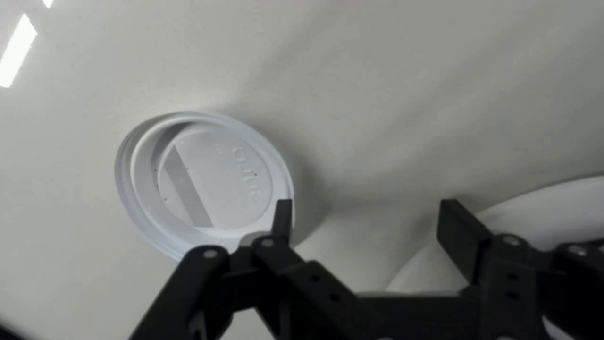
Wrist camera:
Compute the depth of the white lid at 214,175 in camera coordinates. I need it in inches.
7.4
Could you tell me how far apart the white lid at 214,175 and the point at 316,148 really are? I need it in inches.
2.3
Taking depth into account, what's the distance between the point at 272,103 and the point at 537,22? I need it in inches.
4.4
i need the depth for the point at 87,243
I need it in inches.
9.0
